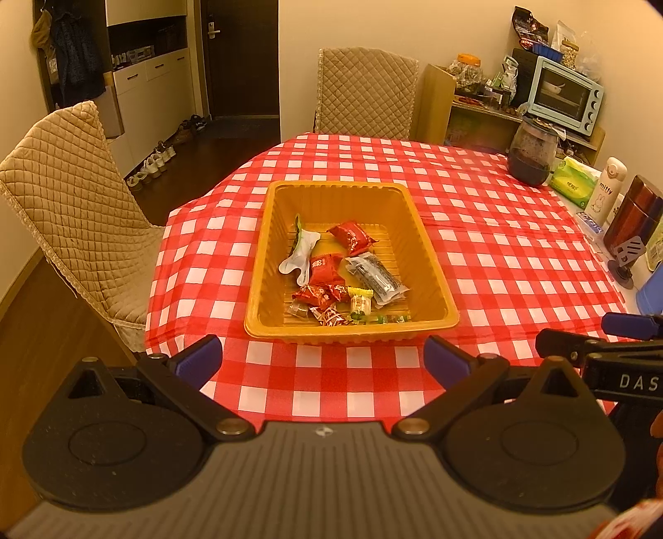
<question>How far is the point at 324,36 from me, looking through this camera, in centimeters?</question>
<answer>Approx. 119.5 cm</answer>
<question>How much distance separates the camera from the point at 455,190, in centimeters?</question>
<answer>Approx. 60.3 cm</answer>
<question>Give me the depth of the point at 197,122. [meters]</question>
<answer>Approx. 2.700 m</answer>
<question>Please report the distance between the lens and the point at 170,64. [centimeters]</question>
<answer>Approx. 211.5 cm</answer>
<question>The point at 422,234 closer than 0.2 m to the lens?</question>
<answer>No</answer>
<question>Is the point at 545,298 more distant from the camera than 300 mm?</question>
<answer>Yes</answer>
